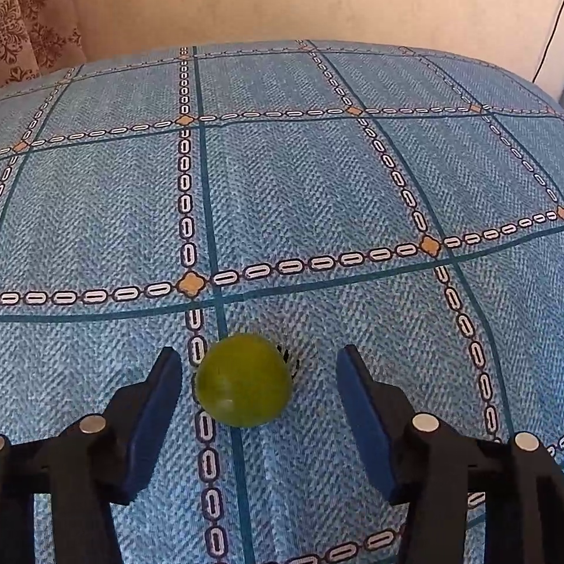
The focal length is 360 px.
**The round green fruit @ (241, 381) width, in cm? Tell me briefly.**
Best guess: 3.3 cm.

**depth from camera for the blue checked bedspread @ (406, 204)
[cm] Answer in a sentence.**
It's about 19.5 cm away.

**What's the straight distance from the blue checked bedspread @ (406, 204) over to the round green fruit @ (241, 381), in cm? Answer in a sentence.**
I get 14.2 cm.

